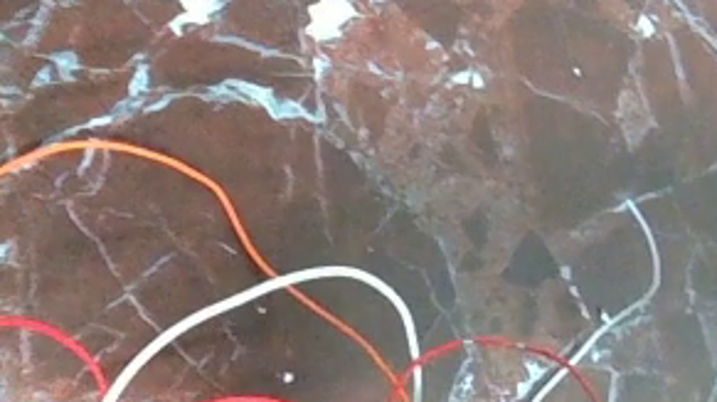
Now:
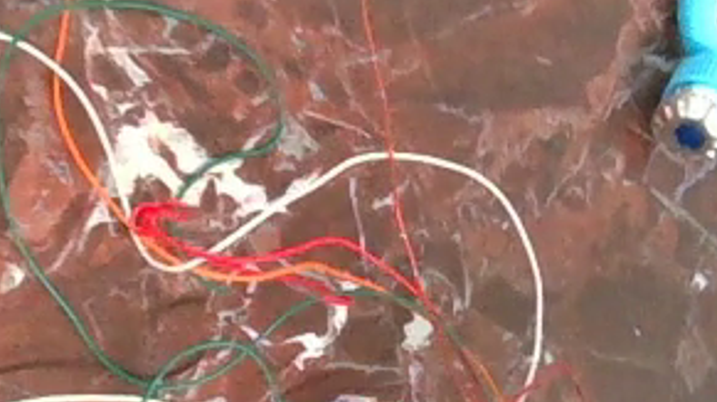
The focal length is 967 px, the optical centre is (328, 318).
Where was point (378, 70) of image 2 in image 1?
out of view
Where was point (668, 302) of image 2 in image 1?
[611, 42]
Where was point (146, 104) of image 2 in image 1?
out of view
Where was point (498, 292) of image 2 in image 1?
out of view
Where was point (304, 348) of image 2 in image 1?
[182, 10]
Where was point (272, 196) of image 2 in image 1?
out of view
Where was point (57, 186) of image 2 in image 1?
out of view
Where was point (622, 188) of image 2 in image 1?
out of view
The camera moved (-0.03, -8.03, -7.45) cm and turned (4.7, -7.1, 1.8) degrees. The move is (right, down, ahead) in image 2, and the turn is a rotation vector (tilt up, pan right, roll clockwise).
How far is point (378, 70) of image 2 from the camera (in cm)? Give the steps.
Same point in image 1: out of view, so can't triangulate
Estimated depth: about 39.9 cm
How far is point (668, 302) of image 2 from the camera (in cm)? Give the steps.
Same point in image 1: (611, 42)
Lens distortion: small
With the camera's turn undone = (611, 42) rotated by (-4.7, 7.1, -1.8) degrees = (731, 105)
Shift in y = 105 - 302 = -197 px
Pixels from centre = 105 - 318 = -213 px
Depth = (focal length * move down - pixels from centre * move ahead) / shift = (967 * (-8.03) - (-213) * (-7.45)) / (-197) = (-7765.01 - 1586.85) / (-197) = -9351.86 / (-197) = 47.5 cm
